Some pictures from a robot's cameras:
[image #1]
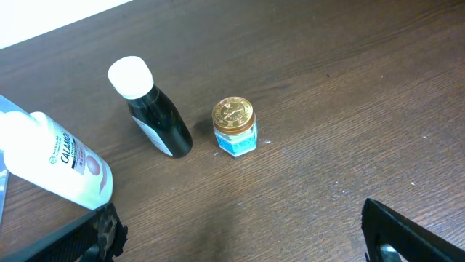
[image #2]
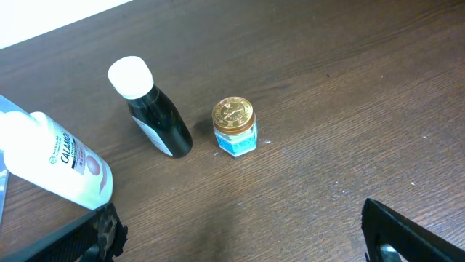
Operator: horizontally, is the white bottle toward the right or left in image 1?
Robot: left
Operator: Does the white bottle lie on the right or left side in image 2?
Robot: left
